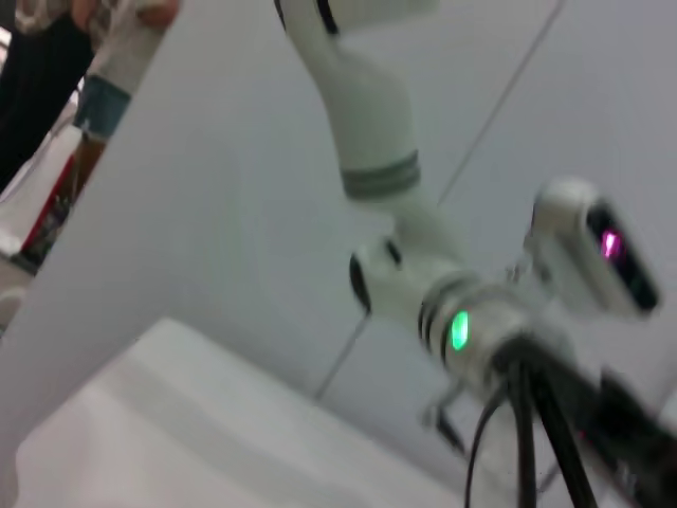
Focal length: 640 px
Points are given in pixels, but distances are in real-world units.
- distance from point (287, 314) to point (557, 100): 16 in
- point (83, 365) camera range: 31 in
- Euclidean point (285, 134)–point (165, 237): 7 in
- distance from camera to point (165, 237): 30 in
- farther from camera (point (166, 420) vs point (285, 134)): point (285, 134)
- estimated depth of point (188, 260): 30 in
- point (557, 100) camera depth: 29 in
- true distance point (188, 260) to point (166, 420): 11 in
